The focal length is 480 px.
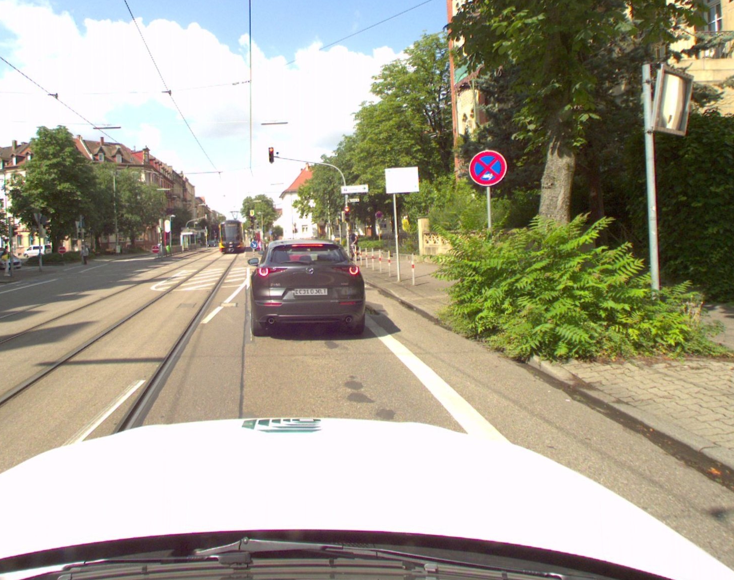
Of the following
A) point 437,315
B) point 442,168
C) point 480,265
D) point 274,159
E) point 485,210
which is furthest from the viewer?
point 442,168

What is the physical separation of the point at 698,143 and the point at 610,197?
22.0 ft

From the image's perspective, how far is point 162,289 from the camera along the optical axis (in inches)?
574

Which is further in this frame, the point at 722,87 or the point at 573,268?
the point at 722,87

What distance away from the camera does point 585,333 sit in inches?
254

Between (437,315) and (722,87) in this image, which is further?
(722,87)

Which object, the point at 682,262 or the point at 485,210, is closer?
the point at 682,262

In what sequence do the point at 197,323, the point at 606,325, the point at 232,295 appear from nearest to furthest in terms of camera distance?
the point at 606,325, the point at 197,323, the point at 232,295

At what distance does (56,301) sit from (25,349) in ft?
21.8

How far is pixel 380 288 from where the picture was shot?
49.8ft

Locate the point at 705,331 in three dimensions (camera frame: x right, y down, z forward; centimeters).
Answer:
(372, 41, 645)

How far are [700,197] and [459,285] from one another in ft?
13.5

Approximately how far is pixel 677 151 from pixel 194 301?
998 cm

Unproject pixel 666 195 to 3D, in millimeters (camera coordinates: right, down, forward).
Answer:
(4984, -1681, 9367)

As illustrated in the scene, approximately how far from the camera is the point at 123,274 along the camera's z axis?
23.0m

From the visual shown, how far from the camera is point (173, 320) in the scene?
345 inches

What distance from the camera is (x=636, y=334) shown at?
6398 mm

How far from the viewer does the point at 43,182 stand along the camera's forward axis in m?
39.0

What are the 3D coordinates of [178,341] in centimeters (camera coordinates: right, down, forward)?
(-285, 77, 695)

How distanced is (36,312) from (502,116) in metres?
11.7

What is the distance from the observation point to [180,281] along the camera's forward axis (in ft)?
57.6

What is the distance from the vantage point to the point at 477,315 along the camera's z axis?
298 inches

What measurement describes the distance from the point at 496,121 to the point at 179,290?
9.94m
